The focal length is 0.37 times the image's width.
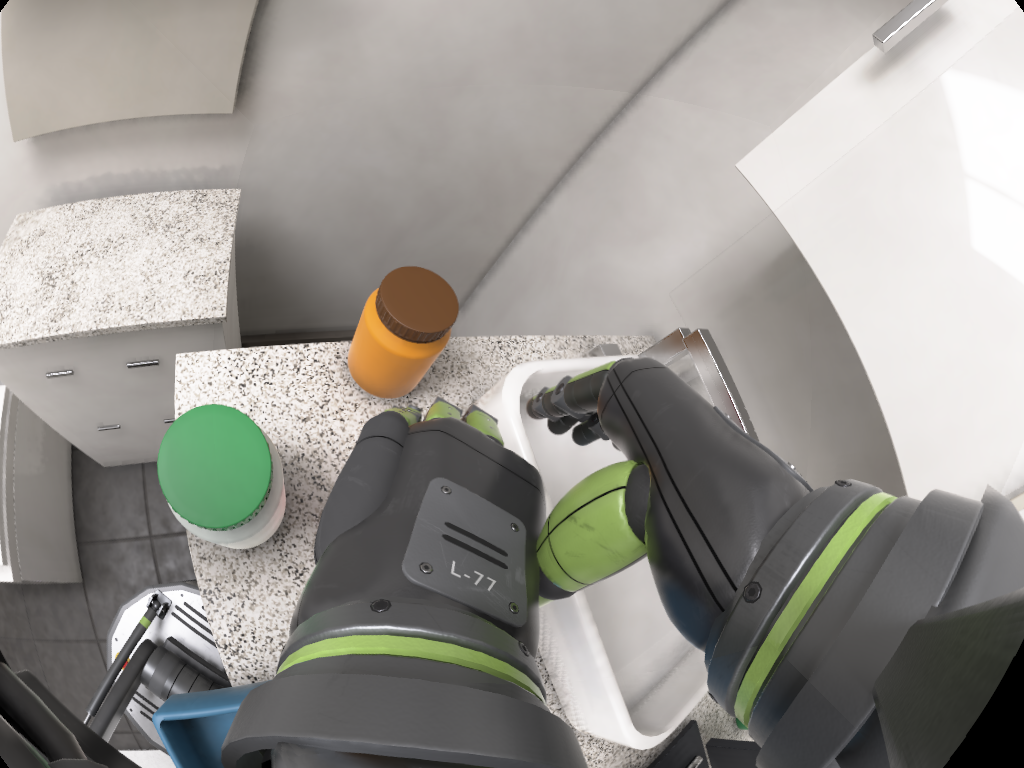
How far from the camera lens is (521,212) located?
104.1 centimetres

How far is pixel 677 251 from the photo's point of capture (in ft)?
2.370

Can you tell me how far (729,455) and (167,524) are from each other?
1.324 m

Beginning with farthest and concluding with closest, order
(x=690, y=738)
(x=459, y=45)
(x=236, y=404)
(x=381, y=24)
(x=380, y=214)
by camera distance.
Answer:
(x=380, y=214) > (x=459, y=45) > (x=381, y=24) > (x=690, y=738) > (x=236, y=404)

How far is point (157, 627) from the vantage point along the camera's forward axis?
470mm

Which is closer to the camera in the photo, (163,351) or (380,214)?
(163,351)

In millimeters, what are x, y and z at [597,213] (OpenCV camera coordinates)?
(215, -429, 878)

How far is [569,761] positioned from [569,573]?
68 mm

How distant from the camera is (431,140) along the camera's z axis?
0.711 meters

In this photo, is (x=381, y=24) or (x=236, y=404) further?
(x=381, y=24)

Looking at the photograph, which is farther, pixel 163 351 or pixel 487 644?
pixel 163 351

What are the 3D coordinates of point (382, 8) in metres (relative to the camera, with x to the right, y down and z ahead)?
(-0.217, -0.629, 0.390)

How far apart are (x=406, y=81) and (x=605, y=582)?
900 millimetres

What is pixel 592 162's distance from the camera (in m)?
0.863

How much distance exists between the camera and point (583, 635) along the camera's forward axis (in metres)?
0.300

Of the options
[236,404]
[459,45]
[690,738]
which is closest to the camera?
[236,404]

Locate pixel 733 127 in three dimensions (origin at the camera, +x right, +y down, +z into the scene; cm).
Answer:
(44.9, -52.0, 55.8)

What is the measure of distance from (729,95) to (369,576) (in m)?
0.931

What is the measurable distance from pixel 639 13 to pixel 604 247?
582 mm

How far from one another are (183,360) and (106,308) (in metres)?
0.297

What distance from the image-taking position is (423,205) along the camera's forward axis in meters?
0.890

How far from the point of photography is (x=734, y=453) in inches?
2.99

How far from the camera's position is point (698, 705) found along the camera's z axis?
1.381 feet
